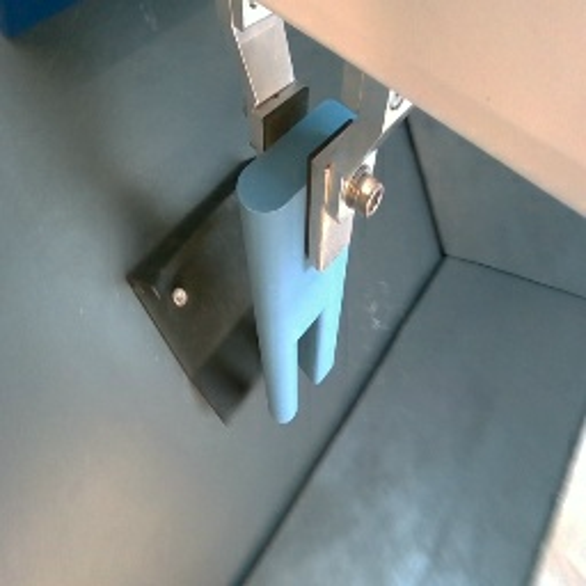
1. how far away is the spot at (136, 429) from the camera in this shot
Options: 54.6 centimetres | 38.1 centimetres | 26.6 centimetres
26.6 centimetres
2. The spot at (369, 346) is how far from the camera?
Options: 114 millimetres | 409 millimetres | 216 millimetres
409 millimetres
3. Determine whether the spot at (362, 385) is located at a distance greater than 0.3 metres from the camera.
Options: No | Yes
Yes
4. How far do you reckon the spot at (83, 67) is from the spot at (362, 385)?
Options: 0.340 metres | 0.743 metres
0.340 metres
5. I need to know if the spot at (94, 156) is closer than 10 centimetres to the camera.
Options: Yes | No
No
